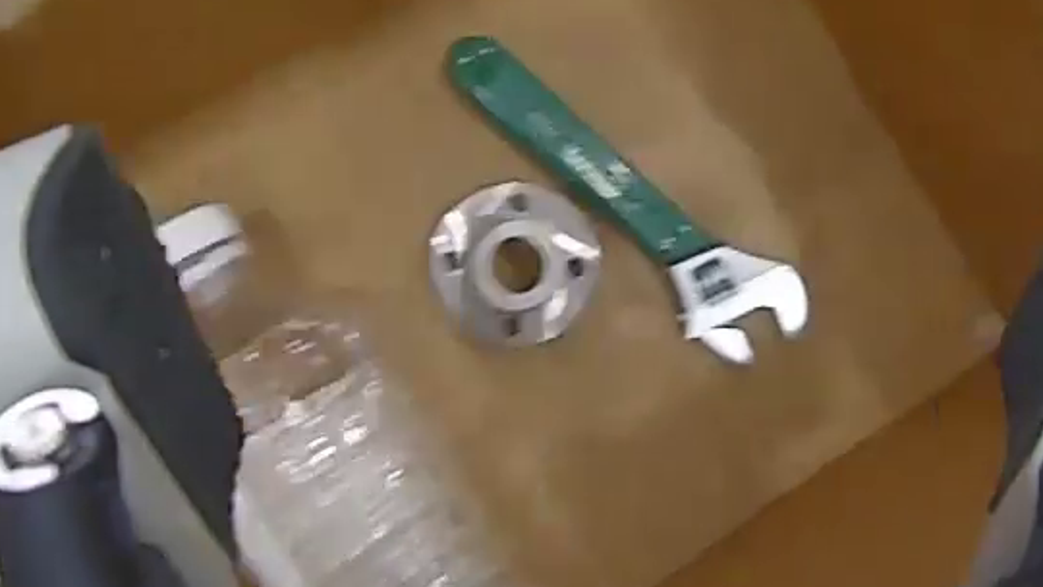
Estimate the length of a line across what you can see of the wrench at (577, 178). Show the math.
Actual size ≈ 15.3 cm
Endpoints: (448, 80), (788, 339)
Size in the image = √((788 − 448)² + (339 − 80)²) = 427 px
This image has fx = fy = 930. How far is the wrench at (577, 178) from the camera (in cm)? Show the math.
Depth = focal length × actual size / size in the image = 930 × 15.3 / 427 = 33.3 cm
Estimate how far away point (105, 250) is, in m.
0.096
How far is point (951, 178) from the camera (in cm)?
32.5
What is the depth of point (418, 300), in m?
0.319
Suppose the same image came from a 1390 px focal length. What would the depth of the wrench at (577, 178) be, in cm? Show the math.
Depth = focal length × actual size / size in the image = 1390 × 15.3 / 427 = 49.8 cm
